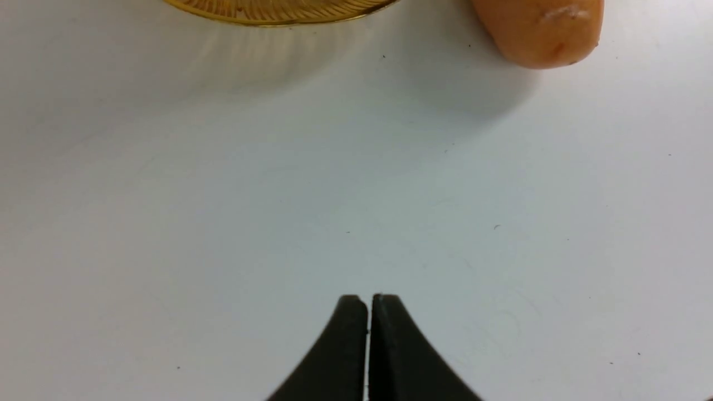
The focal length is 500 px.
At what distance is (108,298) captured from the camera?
271mm

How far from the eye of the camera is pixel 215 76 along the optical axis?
29.5 centimetres

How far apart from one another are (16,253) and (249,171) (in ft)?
0.42

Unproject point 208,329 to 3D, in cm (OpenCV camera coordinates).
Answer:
(-8.2, 6.7, 27.6)

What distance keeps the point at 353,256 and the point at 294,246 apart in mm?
35

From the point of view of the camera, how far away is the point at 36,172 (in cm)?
27.5

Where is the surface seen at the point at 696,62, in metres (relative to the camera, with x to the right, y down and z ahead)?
(0.232, -0.099, 0.346)

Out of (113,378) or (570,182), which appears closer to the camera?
(113,378)

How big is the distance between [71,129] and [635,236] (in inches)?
13.53

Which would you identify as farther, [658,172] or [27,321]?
[658,172]

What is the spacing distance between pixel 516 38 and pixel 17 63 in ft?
0.92

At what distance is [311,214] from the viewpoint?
292mm

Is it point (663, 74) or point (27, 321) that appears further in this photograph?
point (663, 74)

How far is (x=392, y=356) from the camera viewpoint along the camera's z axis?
0.09 m

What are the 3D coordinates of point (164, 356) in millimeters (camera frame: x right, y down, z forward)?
(-104, 80, 271)

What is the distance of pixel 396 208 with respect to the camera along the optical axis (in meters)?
0.30

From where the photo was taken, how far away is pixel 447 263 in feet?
0.99

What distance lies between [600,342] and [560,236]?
6.8 centimetres

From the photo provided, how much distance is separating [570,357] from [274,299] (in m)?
0.18

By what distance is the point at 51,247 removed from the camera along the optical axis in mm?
271

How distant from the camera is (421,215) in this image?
0.992 ft
